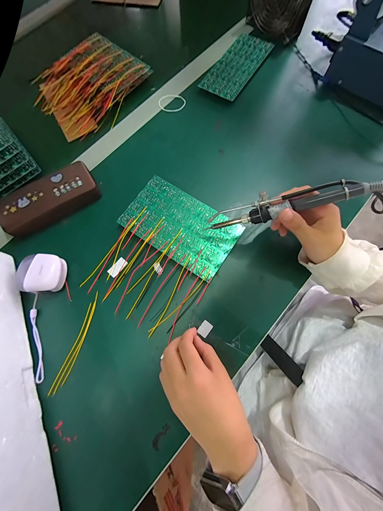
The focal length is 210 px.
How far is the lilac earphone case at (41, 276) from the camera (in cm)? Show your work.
Edge pixels: (15, 273), (67, 273)
Real size ≈ 7.4 cm
Size in the image = 67 - 15 = 52 px
Depth = focal length * real size / size in the image = 210 * 7.4 / 52 = 29.9 cm
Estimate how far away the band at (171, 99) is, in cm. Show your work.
Edge pixels: (158, 102), (186, 102)
Real size ≈ 5.5 cm
Size in the image = 186 - 158 = 28 px
Depth = focal length * real size / size in the image = 210 * 5.5 / 28 = 41.2 cm
